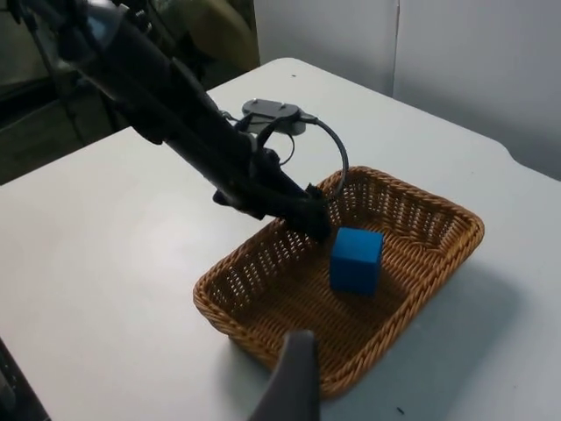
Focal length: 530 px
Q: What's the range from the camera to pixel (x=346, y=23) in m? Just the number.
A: 1.027
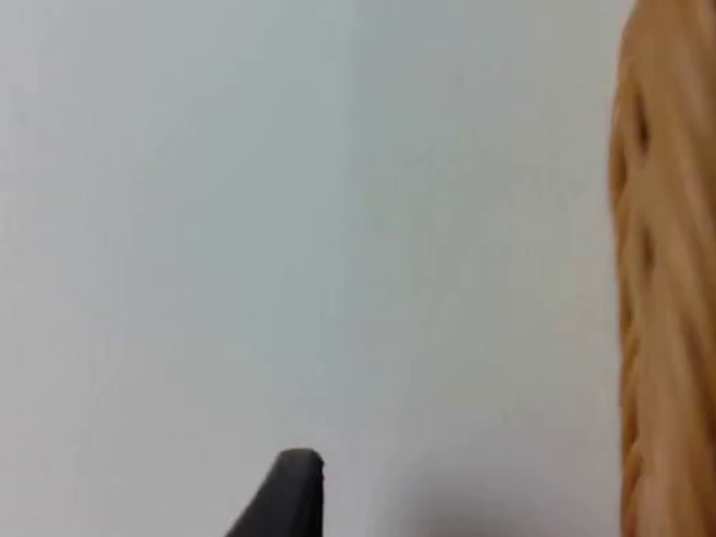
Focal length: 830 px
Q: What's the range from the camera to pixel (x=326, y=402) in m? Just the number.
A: 0.172
